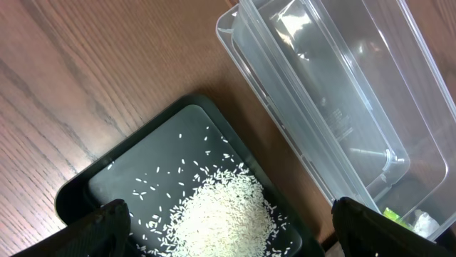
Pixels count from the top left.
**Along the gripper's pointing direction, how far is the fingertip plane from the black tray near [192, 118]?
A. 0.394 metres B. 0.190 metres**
B

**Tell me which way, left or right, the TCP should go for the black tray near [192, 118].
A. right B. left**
B

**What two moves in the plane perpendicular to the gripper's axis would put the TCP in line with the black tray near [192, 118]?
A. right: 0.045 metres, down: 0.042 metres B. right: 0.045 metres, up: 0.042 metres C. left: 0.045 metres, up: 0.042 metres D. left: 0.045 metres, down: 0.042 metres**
D

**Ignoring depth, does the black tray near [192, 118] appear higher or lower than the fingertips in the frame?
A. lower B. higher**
B

